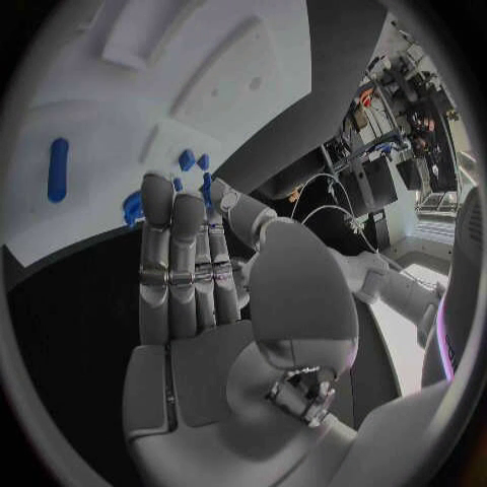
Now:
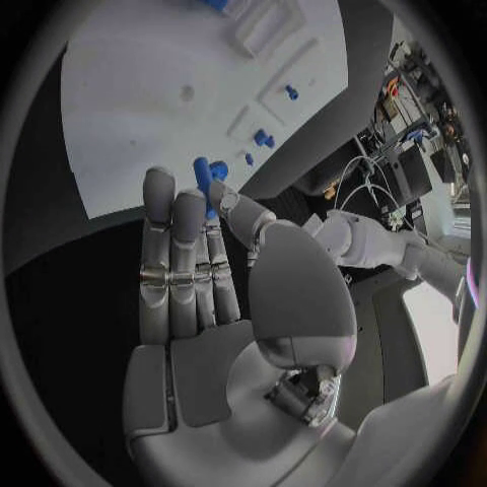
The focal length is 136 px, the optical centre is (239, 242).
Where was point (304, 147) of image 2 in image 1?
[258, 159]
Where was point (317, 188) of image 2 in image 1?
[279, 192]
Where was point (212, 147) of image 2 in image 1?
[126, 179]
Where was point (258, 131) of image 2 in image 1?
[182, 152]
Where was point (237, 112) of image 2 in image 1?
[145, 134]
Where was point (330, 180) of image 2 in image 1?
[293, 185]
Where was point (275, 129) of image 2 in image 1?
[207, 146]
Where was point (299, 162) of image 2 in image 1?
[255, 173]
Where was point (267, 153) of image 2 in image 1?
[207, 170]
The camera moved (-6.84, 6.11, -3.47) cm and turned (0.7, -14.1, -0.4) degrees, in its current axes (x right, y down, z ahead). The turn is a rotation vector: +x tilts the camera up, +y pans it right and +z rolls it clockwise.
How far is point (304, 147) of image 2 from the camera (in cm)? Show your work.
Match in image 1: (258, 159)
Lens distortion: too large to triangulate
Depth: about 36.8 cm
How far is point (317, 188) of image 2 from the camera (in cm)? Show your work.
Match in image 1: (279, 192)
Lens distortion: too large to triangulate
Depth: about 127.9 cm
